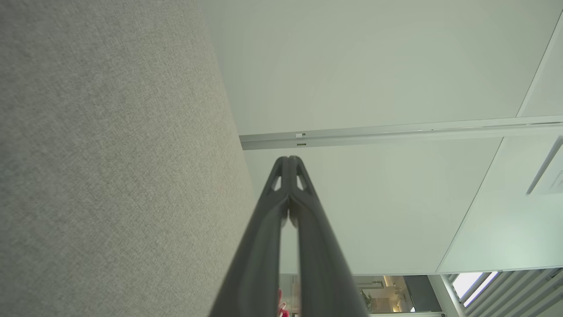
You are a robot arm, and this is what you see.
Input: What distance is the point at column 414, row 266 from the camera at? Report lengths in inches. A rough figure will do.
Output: 49 in
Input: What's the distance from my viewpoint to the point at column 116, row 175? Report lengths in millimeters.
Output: 160 mm
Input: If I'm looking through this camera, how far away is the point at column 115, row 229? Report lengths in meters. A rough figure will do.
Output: 0.16 m
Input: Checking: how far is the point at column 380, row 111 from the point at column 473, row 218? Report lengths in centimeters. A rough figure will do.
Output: 80 cm
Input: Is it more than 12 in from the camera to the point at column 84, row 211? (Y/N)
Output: N
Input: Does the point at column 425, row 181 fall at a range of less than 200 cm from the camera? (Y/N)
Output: Y
